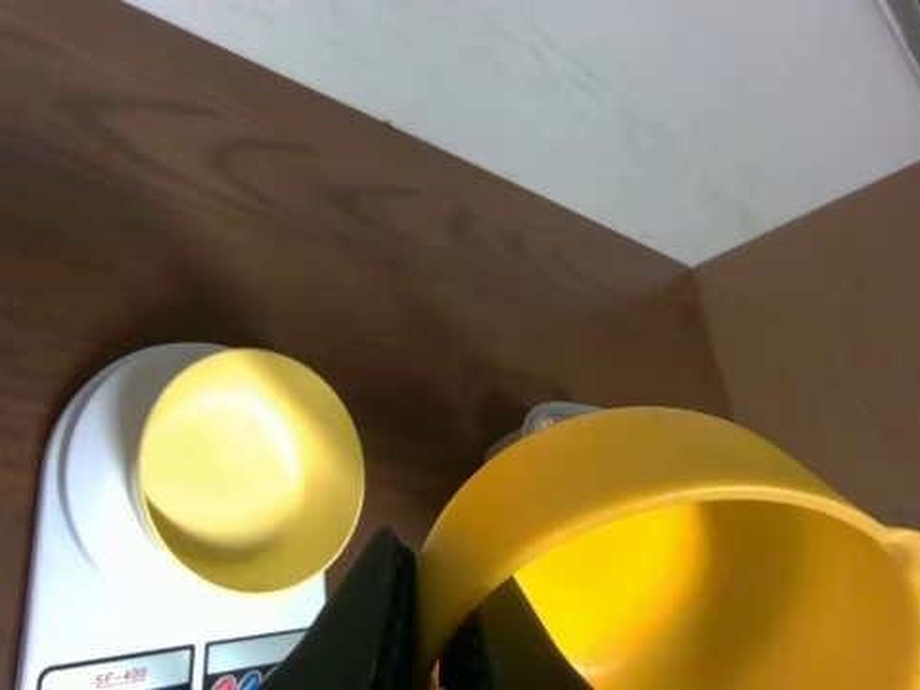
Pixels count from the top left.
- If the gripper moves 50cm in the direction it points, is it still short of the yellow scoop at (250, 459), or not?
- no
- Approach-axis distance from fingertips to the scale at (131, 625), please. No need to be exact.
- around 13cm
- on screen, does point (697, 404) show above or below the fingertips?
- above
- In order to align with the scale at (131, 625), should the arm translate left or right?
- left
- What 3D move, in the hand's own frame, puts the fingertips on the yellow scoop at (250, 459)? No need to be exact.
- 10cm left, 14cm down, 21cm forward
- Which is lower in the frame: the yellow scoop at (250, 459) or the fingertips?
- the fingertips
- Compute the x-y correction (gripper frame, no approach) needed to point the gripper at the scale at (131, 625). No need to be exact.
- 14cm left, 18cm down
